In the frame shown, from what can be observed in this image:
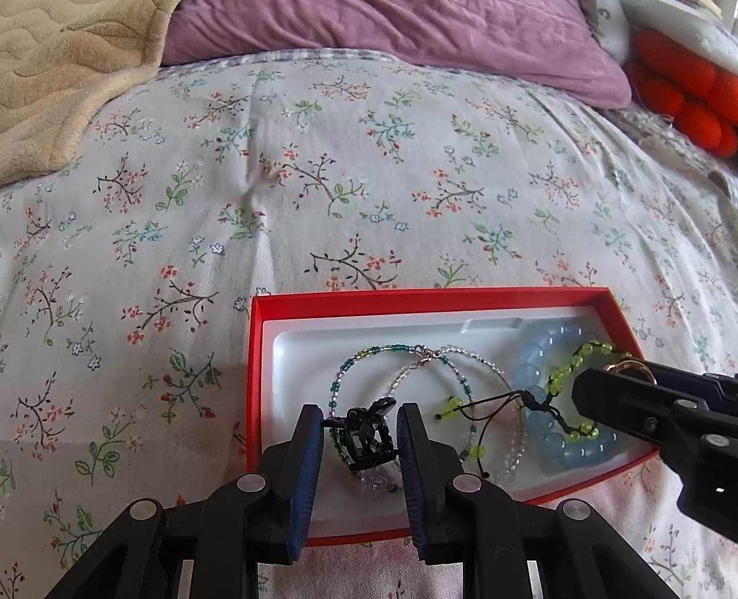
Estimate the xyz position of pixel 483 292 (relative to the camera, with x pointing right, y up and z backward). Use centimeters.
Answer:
(5.0, 0.3, -15.1)

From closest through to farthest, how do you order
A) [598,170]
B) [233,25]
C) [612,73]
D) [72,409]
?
[72,409] → [598,170] → [233,25] → [612,73]

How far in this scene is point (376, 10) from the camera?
393 mm

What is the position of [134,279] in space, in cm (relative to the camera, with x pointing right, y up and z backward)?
(-14.8, 1.4, -19.1)

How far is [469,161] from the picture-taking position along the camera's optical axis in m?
0.28

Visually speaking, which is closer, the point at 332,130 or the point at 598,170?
the point at 332,130

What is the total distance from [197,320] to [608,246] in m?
0.31

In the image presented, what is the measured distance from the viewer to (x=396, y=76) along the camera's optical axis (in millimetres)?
326

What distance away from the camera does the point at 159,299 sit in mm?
184

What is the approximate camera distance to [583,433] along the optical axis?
0.411 ft

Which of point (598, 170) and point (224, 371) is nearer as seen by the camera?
point (224, 371)

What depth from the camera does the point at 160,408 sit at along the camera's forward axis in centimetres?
14.8

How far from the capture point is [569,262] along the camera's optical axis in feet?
0.78

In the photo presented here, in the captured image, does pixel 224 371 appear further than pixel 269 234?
No

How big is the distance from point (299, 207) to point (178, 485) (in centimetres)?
19.0

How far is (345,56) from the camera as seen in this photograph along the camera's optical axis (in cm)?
36.3

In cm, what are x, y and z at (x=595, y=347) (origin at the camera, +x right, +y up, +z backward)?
(11.1, -2.2, -14.9)

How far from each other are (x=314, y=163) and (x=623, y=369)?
0.790 ft

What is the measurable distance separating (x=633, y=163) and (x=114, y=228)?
1.726ft

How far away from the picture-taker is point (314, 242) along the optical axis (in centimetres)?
22.4

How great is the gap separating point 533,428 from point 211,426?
0.475 feet

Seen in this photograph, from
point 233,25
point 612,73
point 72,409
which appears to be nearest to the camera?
point 72,409

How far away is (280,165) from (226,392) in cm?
17.1
